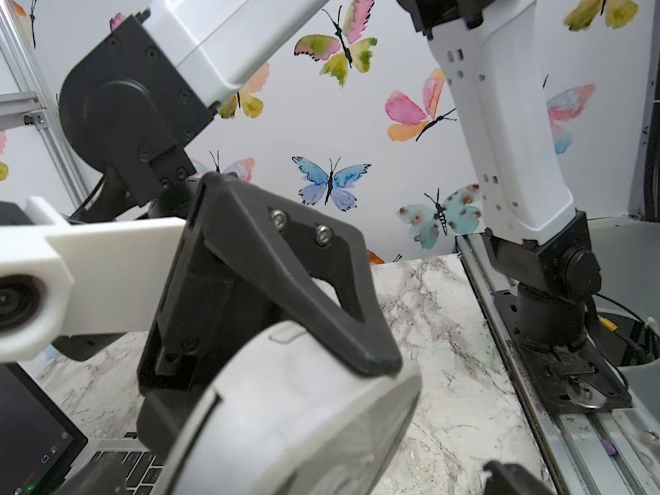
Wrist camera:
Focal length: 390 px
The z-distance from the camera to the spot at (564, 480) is 32.0 cm.
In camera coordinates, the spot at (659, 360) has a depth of 41.0 cm.
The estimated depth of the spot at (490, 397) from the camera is 41.0 cm.
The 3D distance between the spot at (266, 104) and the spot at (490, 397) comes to 55.3 cm.
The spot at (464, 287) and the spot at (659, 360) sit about 23.5 cm from each other.
